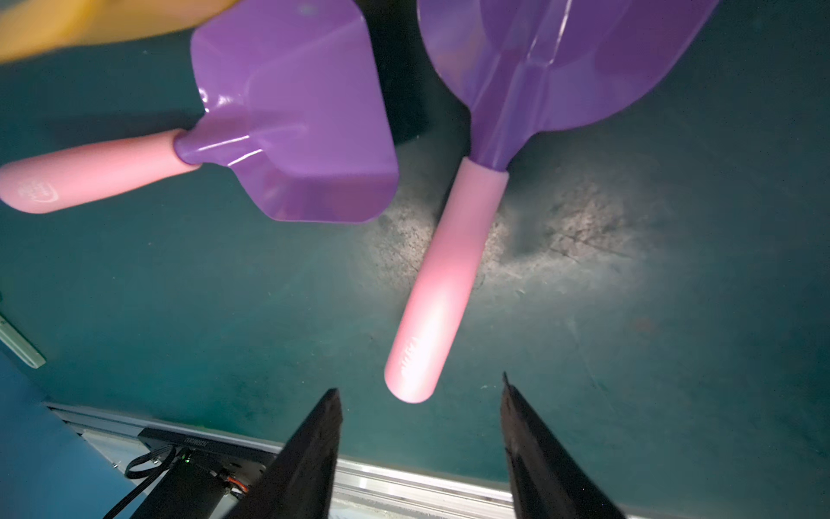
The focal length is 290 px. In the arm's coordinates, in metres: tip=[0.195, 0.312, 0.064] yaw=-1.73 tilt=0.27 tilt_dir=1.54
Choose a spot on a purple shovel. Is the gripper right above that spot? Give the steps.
Purple shovel: at (292, 125)
Going straight down, the gripper lands at: (436, 343)
Offset right in the picture ~ -0.062 m
Offset up in the picture ~ 0.074 m
Picture right, in the arm's axes = (cos(yaw), sin(yaw)) = (cos(-1.73), sin(-1.73)) = (-0.159, -0.987)
Picture up, in the arm's axes = (-sin(yaw), cos(yaw)) = (0.987, -0.159)
Move = offset right * picture right + offset up * picture up = -0.062 * (-0.159, -0.987) + 0.074 * (0.987, -0.159) = (0.083, 0.049) m
New position = tip + move = (0.195, 0.312) + (0.083, 0.049) = (0.278, 0.361) m
Distance to move = sqrt(0.083**2 + 0.049**2) = 0.096 m
Lined up (within 0.02 m)? 0.096 >= 0.02, so no
